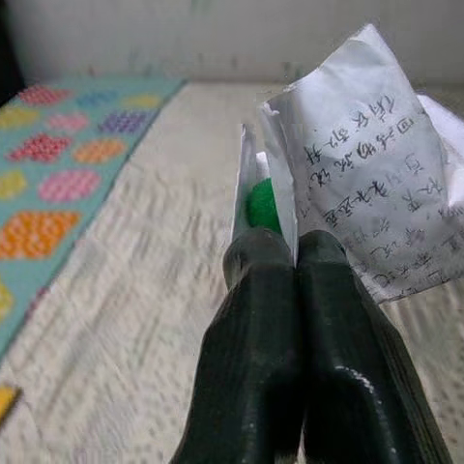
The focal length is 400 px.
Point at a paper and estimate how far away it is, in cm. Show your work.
Location: (420, 205)
Edges: (300, 81), (452, 278)
Apparent size = √((452 - 300)² + (278 - 81)²) = 249 px
True size ≈ 7.6 cm
Depth = focal length · true size / apparent size = 400 · 7.6 / 249 = 12.2 cm
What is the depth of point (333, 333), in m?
0.062
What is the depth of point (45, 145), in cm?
97.2
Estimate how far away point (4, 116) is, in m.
1.100
